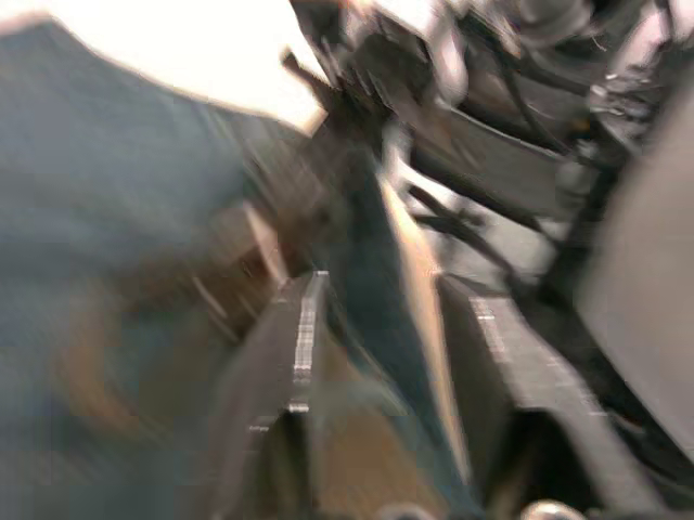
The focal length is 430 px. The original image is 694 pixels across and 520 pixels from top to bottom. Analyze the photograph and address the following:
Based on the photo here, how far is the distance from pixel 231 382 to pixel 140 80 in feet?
0.988

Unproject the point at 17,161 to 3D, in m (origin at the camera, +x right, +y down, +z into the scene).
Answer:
(-0.165, -0.050, 0.212)

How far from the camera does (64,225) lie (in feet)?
0.626

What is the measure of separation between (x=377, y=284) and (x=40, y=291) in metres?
0.138

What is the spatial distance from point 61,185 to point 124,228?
2.21 inches

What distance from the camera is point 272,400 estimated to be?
6.2cm

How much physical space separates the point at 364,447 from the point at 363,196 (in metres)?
0.112

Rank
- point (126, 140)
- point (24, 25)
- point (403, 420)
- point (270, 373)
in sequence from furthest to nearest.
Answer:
point (24, 25)
point (126, 140)
point (403, 420)
point (270, 373)

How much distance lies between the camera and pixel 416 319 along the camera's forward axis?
0.186 m

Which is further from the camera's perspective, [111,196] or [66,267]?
[111,196]

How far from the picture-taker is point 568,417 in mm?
60

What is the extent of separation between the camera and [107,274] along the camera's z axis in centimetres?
16.4

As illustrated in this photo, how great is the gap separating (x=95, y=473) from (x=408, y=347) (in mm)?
118

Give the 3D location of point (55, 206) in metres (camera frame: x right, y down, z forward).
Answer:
(-0.136, -0.026, 0.198)

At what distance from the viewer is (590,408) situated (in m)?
0.062

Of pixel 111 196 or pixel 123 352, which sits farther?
pixel 111 196

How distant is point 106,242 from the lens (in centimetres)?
17.6

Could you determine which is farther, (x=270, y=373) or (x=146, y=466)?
(x=146, y=466)

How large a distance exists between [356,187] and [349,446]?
0.115 m

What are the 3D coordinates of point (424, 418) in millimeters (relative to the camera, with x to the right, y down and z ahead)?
(29, 60, 162)

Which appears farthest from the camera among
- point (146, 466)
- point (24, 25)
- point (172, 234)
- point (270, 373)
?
point (24, 25)

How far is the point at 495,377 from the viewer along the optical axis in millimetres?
66

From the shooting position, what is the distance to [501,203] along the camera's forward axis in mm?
861
